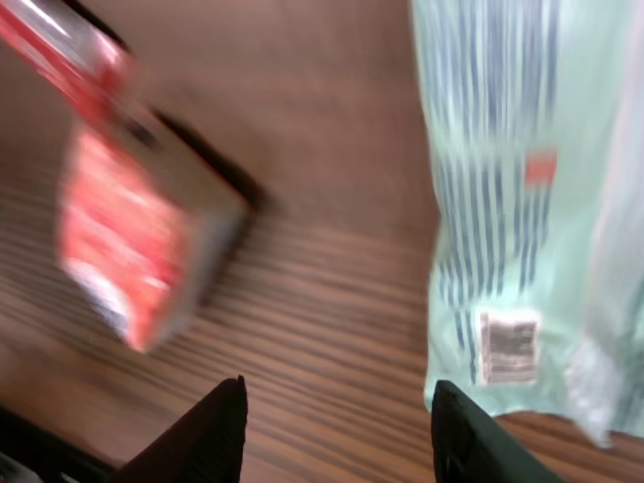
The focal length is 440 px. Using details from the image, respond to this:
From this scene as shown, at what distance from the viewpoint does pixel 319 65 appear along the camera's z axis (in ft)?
0.394

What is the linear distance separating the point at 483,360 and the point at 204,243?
0.097 m

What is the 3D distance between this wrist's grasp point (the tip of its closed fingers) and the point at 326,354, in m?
0.074

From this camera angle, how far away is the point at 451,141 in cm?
11.3

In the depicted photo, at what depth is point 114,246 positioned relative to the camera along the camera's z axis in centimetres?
14.7

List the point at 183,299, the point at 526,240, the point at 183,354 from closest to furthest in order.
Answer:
the point at 526,240 < the point at 183,299 < the point at 183,354

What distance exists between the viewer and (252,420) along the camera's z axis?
0.210m

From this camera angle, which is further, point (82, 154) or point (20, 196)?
point (20, 196)

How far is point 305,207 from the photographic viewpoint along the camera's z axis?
143 millimetres

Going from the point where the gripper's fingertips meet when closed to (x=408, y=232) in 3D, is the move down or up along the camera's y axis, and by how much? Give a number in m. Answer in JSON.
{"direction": "up", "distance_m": 0.037}

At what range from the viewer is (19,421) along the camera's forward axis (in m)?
0.363

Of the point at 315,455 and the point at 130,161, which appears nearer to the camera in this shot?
the point at 130,161

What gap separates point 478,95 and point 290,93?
53 mm

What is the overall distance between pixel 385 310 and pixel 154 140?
9.5 centimetres

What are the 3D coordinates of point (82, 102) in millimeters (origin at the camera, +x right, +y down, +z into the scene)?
(-88, -51, 162)

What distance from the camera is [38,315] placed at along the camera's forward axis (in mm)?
266

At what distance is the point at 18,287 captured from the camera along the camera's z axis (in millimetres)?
261

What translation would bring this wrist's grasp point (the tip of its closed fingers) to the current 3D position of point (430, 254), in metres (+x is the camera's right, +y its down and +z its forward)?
(0.029, -0.031, 0.035)

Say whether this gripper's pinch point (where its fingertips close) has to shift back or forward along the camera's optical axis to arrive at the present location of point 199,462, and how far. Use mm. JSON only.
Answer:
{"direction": "back", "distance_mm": 28}

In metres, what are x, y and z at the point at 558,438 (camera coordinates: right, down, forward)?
(0.076, 0.063, 0.136)

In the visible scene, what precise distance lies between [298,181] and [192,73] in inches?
1.92

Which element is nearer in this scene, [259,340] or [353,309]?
[353,309]

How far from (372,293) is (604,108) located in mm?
84

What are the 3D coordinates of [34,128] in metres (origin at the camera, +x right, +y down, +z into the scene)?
(-0.123, -0.049, 0.190)

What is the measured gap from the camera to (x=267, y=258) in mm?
160

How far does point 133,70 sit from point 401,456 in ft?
0.577

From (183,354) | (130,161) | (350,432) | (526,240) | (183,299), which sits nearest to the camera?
(526,240)
